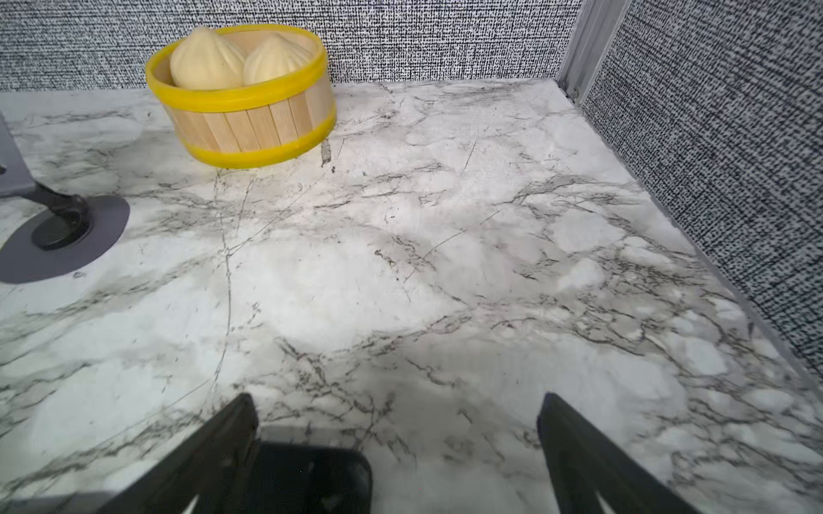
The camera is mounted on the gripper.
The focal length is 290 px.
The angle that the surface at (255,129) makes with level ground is 90 deg.
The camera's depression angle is 52 deg.
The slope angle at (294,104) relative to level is 89 deg.
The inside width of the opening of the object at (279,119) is 15.0 cm.
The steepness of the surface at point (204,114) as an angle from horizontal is 89 deg.
